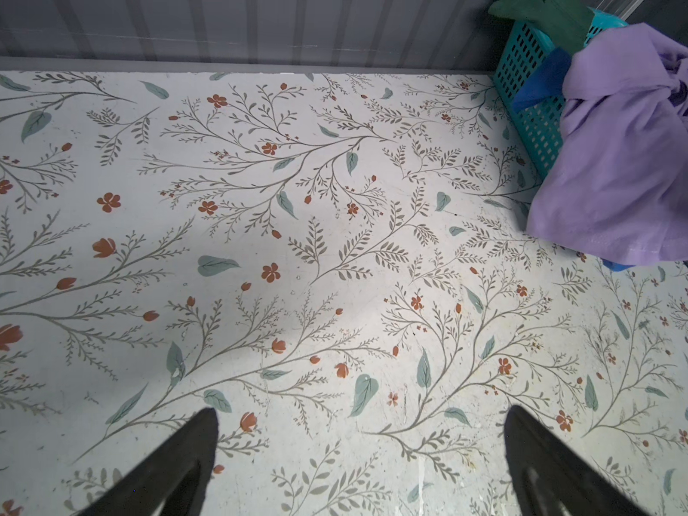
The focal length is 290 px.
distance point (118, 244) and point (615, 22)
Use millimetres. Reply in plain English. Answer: The vector from point (118, 244) to point (615, 22) has a length of 747 mm.
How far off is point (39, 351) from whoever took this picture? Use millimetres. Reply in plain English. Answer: The estimated depth of point (39, 351) from the camera is 204 mm.
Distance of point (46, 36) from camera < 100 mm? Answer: No
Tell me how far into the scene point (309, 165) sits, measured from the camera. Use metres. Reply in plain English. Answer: The z-distance from the camera to point (309, 165) is 0.318 m.
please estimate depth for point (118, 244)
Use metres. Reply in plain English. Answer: Point (118, 244) is at a depth of 0.242 m.
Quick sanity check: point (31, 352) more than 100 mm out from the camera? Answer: Yes
